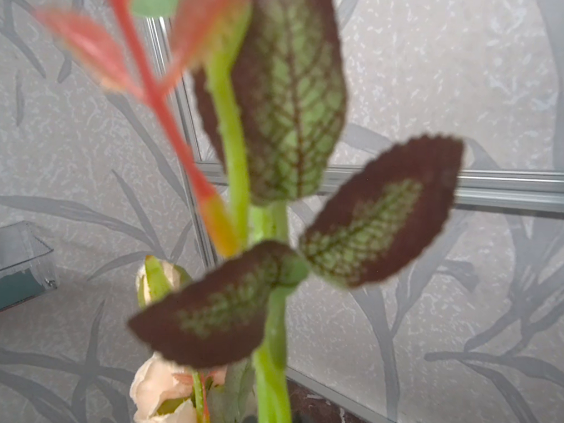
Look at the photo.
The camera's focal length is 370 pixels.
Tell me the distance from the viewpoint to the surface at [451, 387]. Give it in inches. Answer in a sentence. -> The estimated depth of the surface at [451, 387] from the camera is 21.1 inches.
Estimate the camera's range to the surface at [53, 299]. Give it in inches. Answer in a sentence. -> The range from the camera to the surface at [53, 299] is 23.9 inches.
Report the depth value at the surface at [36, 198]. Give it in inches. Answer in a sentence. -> The picture puts the surface at [36, 198] at a depth of 22.7 inches.
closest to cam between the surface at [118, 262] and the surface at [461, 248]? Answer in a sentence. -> Looking at the surface at [118, 262] and the surface at [461, 248], the camera sits closer to the surface at [461, 248].
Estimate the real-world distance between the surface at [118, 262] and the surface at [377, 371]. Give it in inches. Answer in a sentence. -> The estimated distance from the surface at [377, 371] to the surface at [118, 262] is 19.3 inches.
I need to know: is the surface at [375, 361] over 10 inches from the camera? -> yes
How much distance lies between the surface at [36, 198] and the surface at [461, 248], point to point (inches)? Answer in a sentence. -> The 3D distance between the surface at [36, 198] and the surface at [461, 248] comes to 24.4 inches.
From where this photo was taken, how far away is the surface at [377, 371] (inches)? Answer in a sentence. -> From the look of it, the surface at [377, 371] is 24.5 inches from the camera.
